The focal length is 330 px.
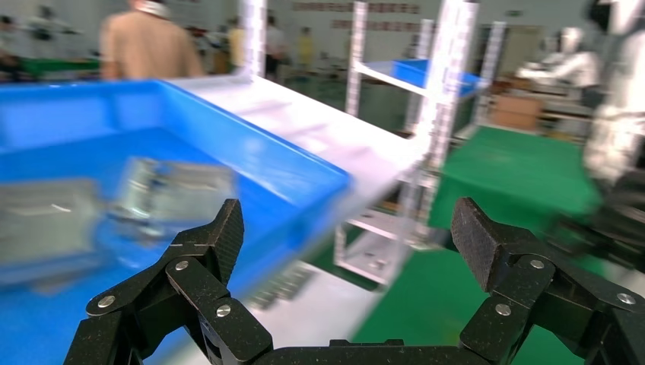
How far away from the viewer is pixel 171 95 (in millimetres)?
457

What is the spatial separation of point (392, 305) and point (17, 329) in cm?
59.2

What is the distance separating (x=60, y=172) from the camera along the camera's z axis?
13.81 inches

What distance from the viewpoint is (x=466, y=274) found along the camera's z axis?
782mm

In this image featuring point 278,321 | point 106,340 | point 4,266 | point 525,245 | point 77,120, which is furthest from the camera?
point 278,321

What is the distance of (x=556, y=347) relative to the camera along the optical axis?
62.0 cm

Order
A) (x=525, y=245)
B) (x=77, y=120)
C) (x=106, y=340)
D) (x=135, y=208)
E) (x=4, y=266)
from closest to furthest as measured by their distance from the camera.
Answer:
1. (x=106, y=340)
2. (x=525, y=245)
3. (x=4, y=266)
4. (x=135, y=208)
5. (x=77, y=120)

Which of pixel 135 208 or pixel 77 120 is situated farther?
pixel 77 120

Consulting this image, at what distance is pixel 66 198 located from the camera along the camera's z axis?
295 mm

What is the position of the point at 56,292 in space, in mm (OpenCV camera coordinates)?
(-189, 75, 232)

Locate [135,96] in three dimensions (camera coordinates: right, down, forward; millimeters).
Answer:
(-255, -123, 445)

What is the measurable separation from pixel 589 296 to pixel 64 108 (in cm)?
50.0

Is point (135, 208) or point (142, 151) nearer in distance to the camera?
point (135, 208)

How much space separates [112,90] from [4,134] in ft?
0.40

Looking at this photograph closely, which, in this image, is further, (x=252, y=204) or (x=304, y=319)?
(x=304, y=319)

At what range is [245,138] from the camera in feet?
1.29

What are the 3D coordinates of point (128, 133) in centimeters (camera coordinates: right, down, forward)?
(-26.7, -7.3, 45.0)

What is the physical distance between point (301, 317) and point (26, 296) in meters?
0.56

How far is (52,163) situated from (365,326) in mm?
535

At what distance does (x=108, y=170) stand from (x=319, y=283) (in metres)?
0.57

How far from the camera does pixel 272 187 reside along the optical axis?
39.2 cm

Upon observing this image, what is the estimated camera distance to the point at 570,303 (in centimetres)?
9.6

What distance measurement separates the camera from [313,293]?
0.79 m
